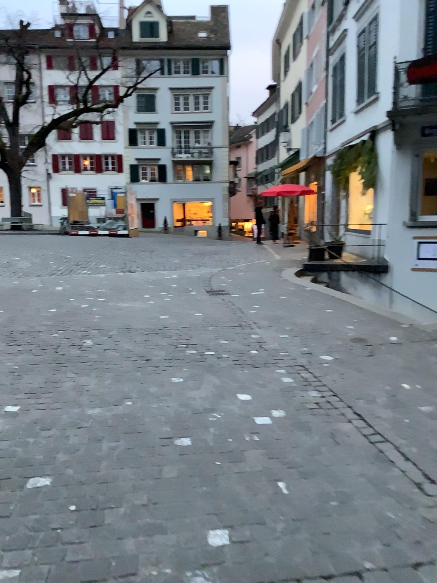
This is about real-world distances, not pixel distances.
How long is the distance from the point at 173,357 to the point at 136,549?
252 centimetres

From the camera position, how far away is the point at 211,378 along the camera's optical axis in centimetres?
382

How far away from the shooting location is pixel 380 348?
461 cm

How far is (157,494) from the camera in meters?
2.19

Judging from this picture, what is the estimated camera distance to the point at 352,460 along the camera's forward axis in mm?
2559

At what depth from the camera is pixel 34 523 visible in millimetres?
1974

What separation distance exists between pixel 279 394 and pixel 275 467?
3.41ft

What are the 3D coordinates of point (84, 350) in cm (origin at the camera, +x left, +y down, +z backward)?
(123, 60, -445)

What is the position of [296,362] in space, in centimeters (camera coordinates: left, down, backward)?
(-69, 67, -423)

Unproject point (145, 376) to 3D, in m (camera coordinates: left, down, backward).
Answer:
(0.57, 0.72, -3.84)

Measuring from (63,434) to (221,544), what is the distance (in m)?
1.27

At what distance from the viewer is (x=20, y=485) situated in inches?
88.6

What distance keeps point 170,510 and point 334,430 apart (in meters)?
1.23

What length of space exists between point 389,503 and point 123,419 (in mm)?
1601

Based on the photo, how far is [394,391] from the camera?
11.5 ft

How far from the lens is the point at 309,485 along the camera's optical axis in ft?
7.56

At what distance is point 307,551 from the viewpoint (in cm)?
185
